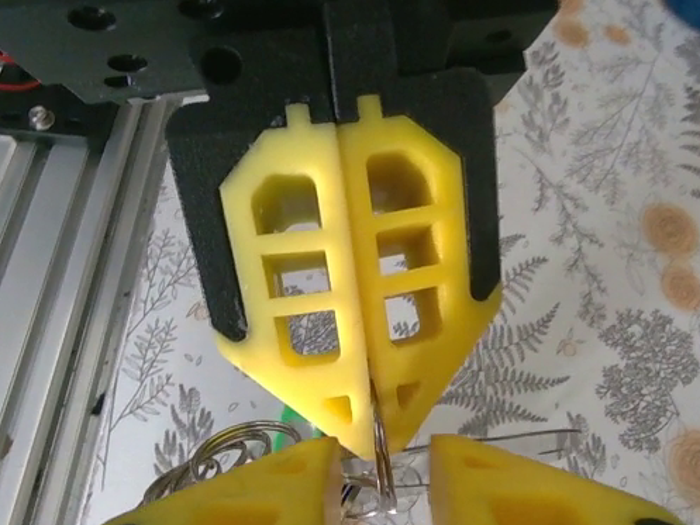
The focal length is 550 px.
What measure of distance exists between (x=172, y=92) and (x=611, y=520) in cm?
10.4

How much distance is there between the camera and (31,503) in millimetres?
258

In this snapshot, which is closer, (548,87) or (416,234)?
(416,234)

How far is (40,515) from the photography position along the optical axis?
255mm

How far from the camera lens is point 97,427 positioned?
27.6 cm

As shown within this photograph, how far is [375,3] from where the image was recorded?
8.5 centimetres

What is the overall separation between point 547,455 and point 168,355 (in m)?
0.20

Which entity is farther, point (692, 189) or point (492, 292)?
point (692, 189)

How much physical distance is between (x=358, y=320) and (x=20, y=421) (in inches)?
9.69

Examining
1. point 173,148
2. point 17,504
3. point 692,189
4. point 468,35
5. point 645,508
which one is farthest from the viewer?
point 692,189

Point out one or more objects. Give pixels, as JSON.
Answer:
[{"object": "keyring", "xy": [378, 455]}]

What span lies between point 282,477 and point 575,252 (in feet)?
0.98

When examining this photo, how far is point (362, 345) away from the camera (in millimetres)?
95

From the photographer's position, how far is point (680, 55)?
41.7 centimetres

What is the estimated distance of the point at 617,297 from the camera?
0.32 metres

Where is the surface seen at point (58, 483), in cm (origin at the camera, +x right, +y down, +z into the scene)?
(-13.5, 10.2, 26.1)

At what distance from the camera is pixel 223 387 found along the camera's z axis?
282mm

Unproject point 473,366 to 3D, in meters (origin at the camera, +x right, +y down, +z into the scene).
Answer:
(0.067, 0.056, 0.296)
